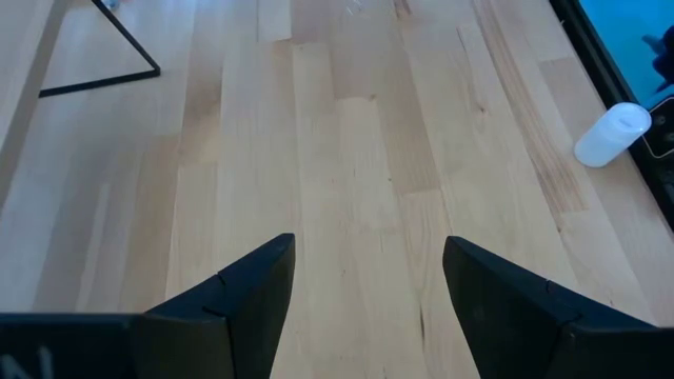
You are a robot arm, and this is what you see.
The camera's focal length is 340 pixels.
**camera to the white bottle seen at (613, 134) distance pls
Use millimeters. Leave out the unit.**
287

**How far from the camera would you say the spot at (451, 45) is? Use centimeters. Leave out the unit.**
41.3

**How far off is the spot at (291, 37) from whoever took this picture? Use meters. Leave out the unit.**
0.450

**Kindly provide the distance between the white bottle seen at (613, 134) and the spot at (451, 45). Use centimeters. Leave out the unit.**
20.5

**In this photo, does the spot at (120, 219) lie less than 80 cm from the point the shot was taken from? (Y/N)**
Y

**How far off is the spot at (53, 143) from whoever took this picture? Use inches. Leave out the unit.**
16.8

